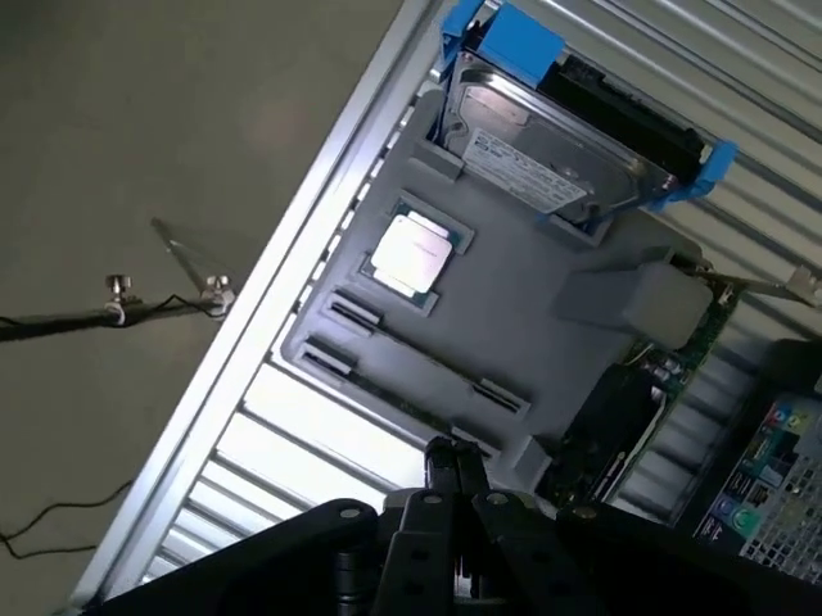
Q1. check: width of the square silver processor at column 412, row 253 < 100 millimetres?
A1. Yes

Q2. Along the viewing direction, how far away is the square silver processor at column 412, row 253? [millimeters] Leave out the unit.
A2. 319

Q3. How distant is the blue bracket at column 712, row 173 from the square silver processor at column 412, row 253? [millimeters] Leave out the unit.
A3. 178

